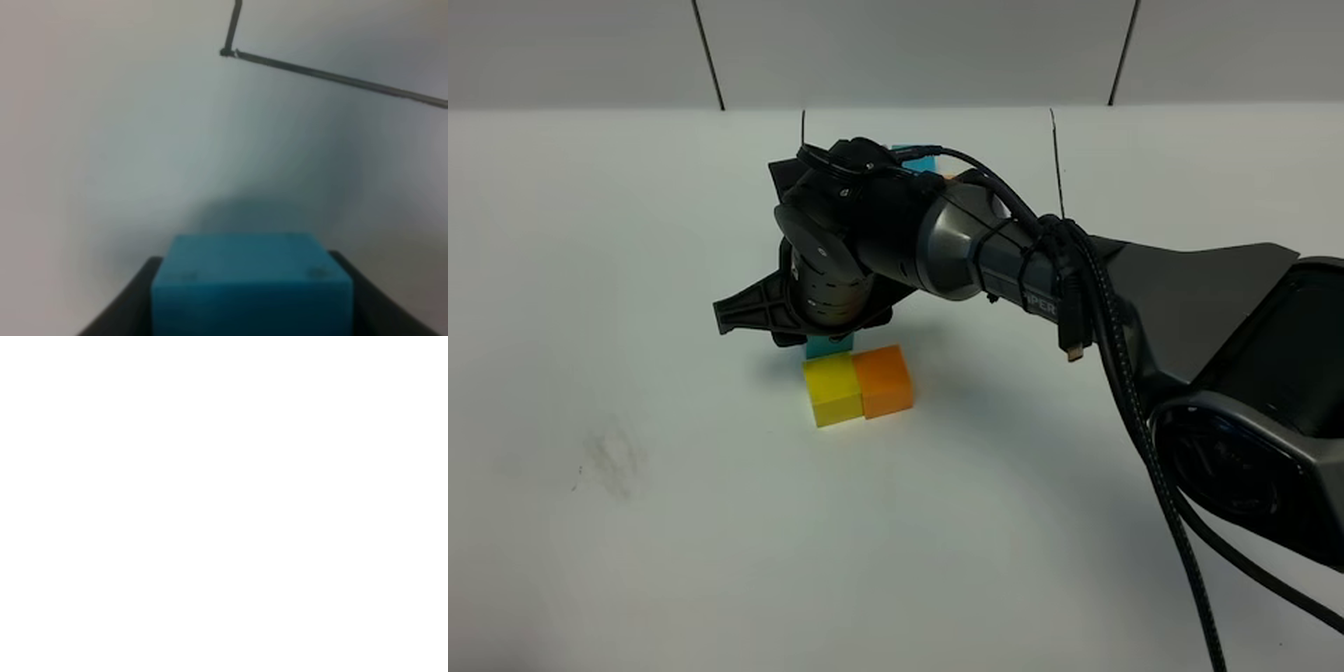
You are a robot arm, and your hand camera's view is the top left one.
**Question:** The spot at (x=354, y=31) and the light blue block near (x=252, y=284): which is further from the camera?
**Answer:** The spot at (x=354, y=31).

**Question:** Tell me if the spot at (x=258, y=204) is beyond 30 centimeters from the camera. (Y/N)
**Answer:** N.

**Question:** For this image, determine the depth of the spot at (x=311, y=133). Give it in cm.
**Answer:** 16 centimeters.

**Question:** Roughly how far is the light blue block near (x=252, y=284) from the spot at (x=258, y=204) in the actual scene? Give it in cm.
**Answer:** 6 centimeters.

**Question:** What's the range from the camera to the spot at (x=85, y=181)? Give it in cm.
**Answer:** 17 centimeters.

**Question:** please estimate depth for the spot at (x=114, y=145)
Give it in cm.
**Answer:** 16 centimeters.

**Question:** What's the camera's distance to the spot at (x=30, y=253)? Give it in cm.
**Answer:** 17 centimeters.

